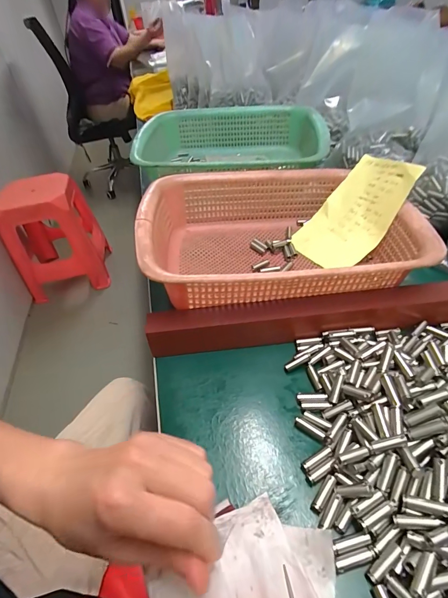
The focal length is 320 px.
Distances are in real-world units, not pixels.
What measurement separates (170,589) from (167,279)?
0.206m

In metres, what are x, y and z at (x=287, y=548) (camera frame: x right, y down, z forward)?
(0.040, 0.157, 0.203)

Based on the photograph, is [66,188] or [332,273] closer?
[332,273]

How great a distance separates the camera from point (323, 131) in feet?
1.643

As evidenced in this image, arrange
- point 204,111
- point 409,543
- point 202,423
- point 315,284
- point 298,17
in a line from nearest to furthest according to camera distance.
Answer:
point 409,543, point 202,423, point 315,284, point 204,111, point 298,17

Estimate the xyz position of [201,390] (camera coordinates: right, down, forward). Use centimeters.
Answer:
(-2.1, 8.2, 29.1)

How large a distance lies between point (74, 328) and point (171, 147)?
4.173ft

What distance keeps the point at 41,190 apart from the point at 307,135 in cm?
120.0

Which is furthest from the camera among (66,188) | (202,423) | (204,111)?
(66,188)

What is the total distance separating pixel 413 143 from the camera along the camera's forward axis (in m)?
0.451

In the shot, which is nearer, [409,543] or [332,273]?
[409,543]

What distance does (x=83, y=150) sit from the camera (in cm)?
215.2

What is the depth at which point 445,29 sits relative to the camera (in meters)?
0.404

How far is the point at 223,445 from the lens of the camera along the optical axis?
10.09 inches

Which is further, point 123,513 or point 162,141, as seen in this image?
point 162,141

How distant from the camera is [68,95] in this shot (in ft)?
5.805

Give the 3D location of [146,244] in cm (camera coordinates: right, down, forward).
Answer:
(-7.3, -5.2, 30.7)

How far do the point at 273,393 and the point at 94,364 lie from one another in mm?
1613

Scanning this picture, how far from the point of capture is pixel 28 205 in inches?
50.54

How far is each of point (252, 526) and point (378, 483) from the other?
0.089 metres

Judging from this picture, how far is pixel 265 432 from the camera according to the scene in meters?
0.262

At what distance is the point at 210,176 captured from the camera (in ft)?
1.418

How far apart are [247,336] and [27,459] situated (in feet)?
0.644
